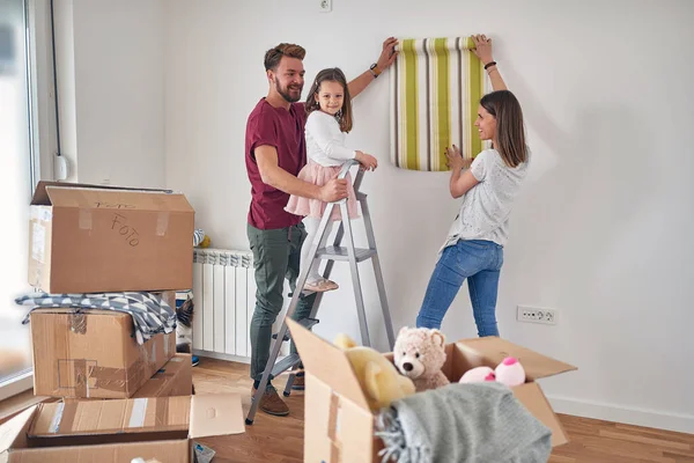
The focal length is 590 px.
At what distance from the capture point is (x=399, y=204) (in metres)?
2.95

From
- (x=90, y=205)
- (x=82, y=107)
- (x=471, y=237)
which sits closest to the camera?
(x=90, y=205)

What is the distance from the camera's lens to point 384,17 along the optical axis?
9.43 ft

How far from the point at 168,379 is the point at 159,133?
1649mm

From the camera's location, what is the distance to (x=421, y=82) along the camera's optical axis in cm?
282

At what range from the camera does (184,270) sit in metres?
2.12

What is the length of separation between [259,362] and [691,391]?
1.90m

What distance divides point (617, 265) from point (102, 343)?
2.14 metres

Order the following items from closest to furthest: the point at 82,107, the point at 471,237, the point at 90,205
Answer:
the point at 90,205, the point at 471,237, the point at 82,107

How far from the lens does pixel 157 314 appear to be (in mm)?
2068

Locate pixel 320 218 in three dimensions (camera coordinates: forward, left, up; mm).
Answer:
(2611, 115, 59)

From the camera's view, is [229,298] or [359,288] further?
[229,298]

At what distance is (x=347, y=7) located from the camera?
9.64 feet

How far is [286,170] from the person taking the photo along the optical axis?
2.63 metres

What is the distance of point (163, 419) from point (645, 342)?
2.05 meters

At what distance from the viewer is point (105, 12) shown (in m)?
2.95

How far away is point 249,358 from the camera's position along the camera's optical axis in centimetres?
330

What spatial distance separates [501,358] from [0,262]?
7.58ft

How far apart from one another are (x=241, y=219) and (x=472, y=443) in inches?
92.0

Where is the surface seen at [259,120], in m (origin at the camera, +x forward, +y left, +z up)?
(2.52, 0.37, 0.47)

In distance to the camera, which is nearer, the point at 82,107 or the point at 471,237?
the point at 471,237

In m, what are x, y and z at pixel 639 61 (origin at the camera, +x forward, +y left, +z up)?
(2.52, -1.25, 0.72)

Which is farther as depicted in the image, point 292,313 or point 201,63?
point 201,63
